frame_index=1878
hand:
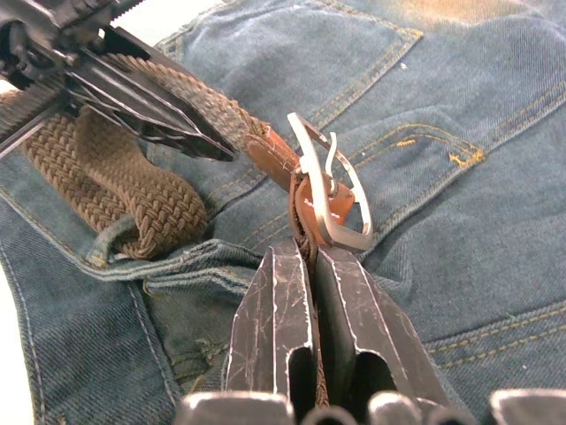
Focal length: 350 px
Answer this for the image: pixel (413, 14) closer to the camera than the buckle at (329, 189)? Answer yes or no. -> no
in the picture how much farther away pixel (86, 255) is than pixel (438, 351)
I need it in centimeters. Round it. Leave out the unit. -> 3
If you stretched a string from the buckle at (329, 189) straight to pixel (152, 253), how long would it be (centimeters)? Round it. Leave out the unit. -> 8
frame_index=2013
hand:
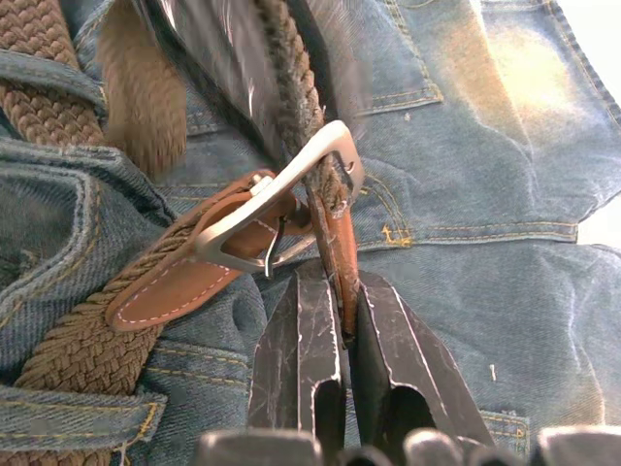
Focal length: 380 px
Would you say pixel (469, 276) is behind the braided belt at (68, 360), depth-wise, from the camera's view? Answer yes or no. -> yes
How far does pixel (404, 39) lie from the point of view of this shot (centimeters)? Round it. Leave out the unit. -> 25
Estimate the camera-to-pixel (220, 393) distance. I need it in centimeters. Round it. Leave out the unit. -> 13
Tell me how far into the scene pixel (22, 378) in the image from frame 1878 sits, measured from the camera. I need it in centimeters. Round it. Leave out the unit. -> 14
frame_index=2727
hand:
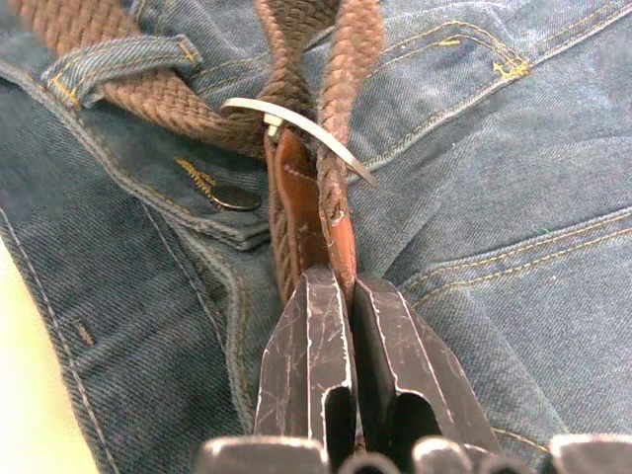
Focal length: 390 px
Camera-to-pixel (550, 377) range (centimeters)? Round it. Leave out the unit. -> 12
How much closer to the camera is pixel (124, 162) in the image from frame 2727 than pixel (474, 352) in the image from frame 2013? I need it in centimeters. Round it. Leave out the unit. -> 6
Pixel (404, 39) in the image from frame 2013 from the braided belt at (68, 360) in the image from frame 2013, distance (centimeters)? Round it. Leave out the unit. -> 25
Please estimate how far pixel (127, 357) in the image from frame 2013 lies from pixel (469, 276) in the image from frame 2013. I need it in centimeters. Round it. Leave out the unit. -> 16
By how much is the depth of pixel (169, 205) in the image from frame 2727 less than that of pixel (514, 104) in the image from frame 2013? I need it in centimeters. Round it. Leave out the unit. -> 15
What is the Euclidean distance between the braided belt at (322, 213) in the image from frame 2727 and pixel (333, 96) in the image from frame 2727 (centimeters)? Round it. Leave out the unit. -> 3
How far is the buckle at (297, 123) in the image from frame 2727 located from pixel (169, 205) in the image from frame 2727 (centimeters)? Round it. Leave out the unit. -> 5
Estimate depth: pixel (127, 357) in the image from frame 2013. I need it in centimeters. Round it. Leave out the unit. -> 11
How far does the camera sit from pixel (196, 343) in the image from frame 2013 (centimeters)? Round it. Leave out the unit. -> 13
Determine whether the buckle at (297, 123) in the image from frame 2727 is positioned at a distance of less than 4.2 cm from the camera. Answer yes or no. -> no
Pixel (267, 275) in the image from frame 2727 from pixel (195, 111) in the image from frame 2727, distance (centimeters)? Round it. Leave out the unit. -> 6
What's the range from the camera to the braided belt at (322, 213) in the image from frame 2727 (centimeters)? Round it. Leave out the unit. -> 10
